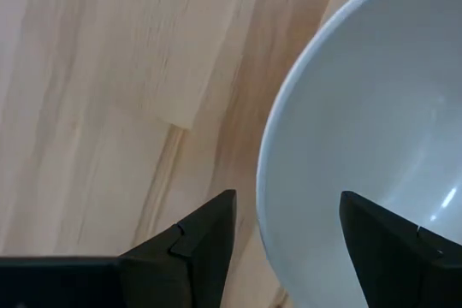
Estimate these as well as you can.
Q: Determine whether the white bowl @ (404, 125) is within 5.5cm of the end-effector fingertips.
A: Nope
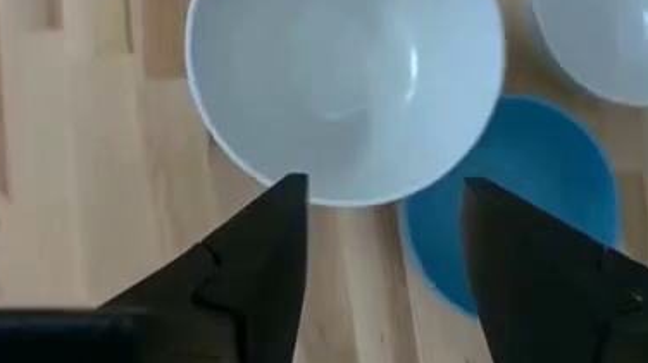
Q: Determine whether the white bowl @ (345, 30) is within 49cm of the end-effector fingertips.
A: Yep
